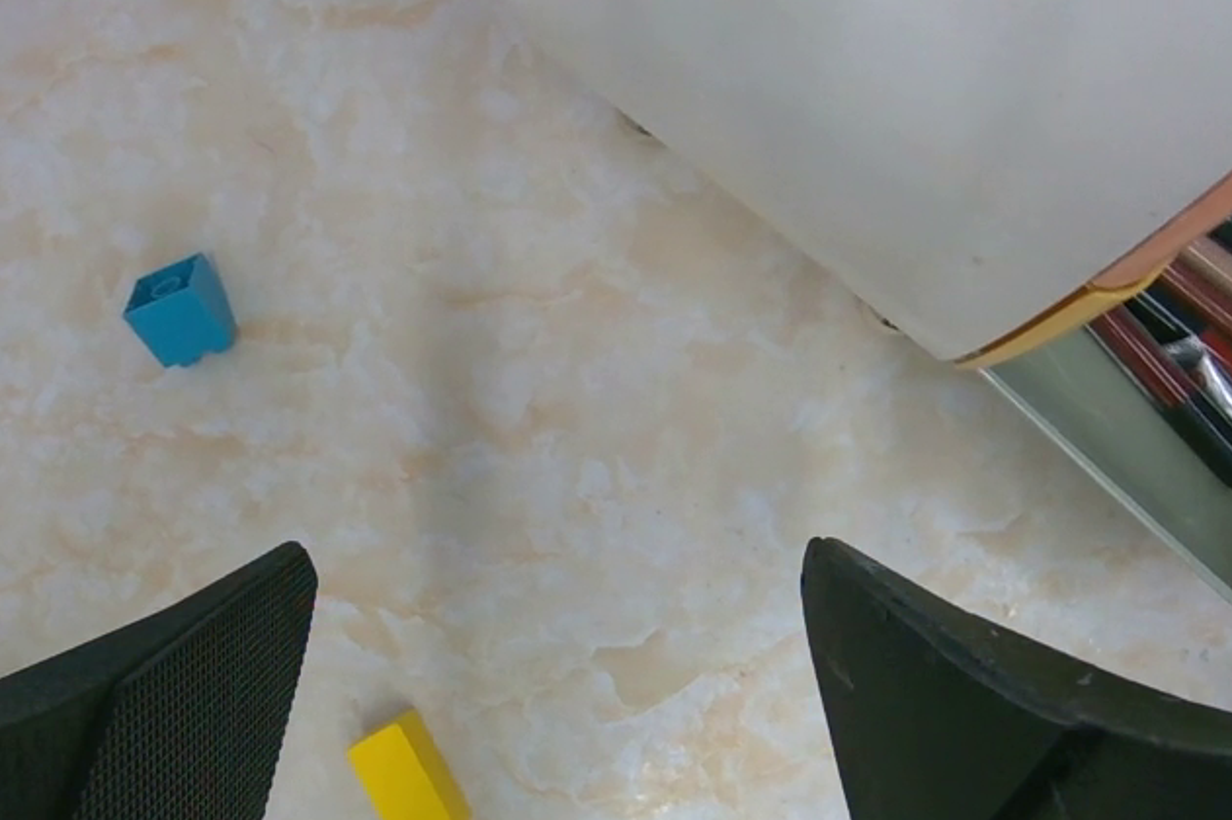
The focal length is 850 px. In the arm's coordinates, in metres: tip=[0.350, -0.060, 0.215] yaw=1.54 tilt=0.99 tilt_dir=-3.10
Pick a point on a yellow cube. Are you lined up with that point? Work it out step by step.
Yellow cube: pixel (395, 758)
Where the gripper would land, going straight down: (603, 553)
Offset right in the image ~ -0.079 m
Offset up in the image ~ -0.078 m
Image right, in the arm's axes = (cos(yaw), sin(yaw)) = (cos(1.54), sin(1.54)) = (0.031, 1.000)
Image up, in the arm's axes = (-sin(yaw), cos(yaw)) = (-1.000, 0.031)
Move = offset right * image right + offset up * image up = -0.079 * (0.031, 1.000) + (-0.078) * (-1.000, 0.031) = (0.076, -0.081) m
New position = tip + move = (0.350, -0.060) + (0.076, -0.081) = (0.426, -0.141) m
Length of the move = sqrt(0.076**2 + (-0.081)**2) = 0.111 m
Lined up (within 0.02 m)? 0.111 >= 0.02, so no
